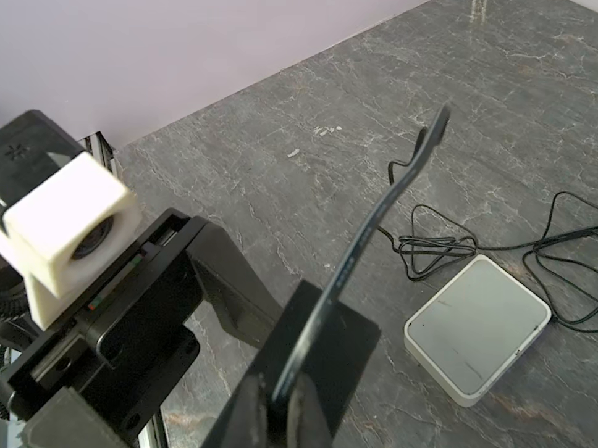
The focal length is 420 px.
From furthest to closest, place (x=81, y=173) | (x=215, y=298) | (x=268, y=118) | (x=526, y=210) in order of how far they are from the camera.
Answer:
(x=268, y=118) → (x=526, y=210) → (x=215, y=298) → (x=81, y=173)

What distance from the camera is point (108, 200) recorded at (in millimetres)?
125

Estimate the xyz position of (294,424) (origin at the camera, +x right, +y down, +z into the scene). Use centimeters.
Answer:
(-0.1, 3.3, 8.0)

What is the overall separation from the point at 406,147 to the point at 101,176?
1.425ft

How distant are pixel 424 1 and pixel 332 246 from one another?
0.53 m

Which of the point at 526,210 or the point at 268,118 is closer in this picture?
the point at 526,210

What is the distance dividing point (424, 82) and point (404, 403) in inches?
15.23

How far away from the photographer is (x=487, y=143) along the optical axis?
49.2 centimetres

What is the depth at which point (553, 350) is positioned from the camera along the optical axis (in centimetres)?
36.9

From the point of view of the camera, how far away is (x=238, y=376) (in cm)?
39.8

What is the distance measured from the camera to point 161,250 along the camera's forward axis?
197 mm

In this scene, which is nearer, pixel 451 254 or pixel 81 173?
pixel 81 173

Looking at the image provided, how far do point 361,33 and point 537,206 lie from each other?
14.79 inches

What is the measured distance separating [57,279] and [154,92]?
55.7cm

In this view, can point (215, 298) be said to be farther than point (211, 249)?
Yes

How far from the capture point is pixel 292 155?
1.752 ft

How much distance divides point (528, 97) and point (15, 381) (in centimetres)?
56.8

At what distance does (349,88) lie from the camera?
0.58 m

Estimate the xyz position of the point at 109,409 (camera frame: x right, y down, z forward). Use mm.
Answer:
(-87, 78, 198)

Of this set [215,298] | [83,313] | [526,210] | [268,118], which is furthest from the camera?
[268,118]

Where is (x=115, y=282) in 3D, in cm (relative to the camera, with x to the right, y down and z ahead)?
(-8.4, 2.4, 19.0)

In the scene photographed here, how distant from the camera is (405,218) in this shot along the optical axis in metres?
0.46

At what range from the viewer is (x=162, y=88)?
620 mm
